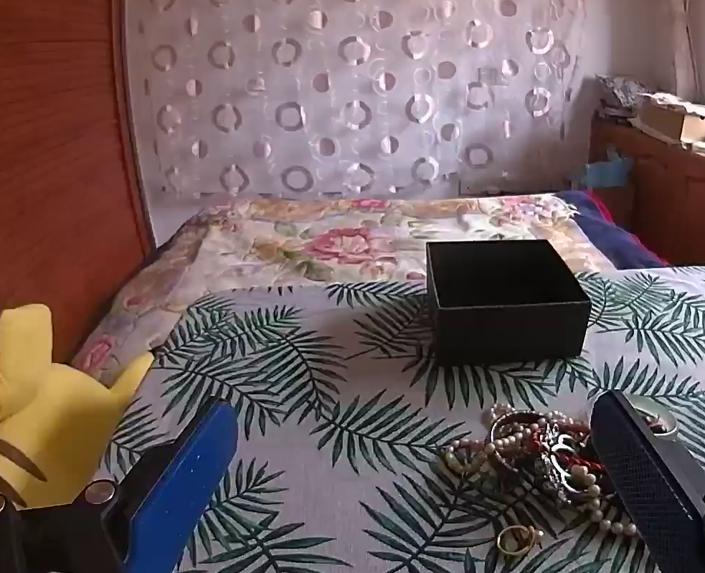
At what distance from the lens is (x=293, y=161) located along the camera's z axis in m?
2.171

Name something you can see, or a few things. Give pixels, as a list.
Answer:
- wooden wardrobe (22, 73)
- gold ring (517, 539)
- open black box (506, 299)
- yellow plush toy (22, 432)

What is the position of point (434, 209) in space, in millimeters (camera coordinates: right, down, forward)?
(282, -265, 1487)

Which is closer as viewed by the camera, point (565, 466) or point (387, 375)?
point (565, 466)

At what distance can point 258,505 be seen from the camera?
0.251m

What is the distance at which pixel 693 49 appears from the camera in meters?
1.467

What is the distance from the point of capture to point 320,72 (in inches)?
77.12

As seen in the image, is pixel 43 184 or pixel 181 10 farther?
pixel 181 10

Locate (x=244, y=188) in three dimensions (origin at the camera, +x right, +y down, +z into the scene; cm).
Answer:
(-57.5, -50.1, 222.7)

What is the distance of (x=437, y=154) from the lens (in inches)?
85.23

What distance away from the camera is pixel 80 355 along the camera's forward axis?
796 mm

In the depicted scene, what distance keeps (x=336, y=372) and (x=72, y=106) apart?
1.022 meters

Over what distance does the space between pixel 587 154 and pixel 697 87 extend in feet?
2.491

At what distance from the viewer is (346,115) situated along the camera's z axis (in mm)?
2067

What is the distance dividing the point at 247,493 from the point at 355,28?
2.100 meters

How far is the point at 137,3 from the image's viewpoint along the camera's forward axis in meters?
1.725

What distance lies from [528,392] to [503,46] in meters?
2.097
